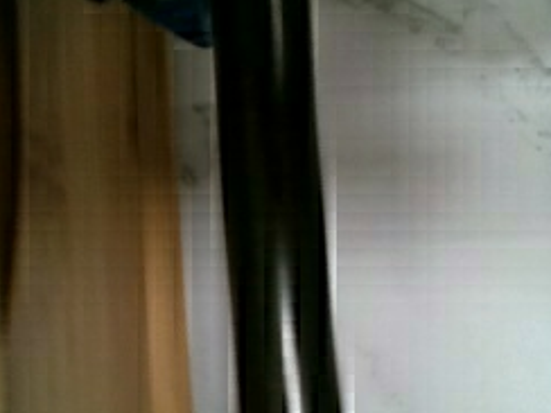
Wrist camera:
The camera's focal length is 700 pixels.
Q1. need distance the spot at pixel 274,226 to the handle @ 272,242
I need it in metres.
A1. approximately 0.003 metres

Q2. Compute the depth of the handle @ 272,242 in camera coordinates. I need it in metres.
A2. approximately 0.136 metres

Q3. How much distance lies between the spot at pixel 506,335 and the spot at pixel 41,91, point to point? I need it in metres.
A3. approximately 0.153 metres

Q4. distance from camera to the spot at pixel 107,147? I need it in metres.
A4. approximately 0.178 metres

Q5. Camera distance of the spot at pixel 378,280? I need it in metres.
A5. approximately 0.222 metres

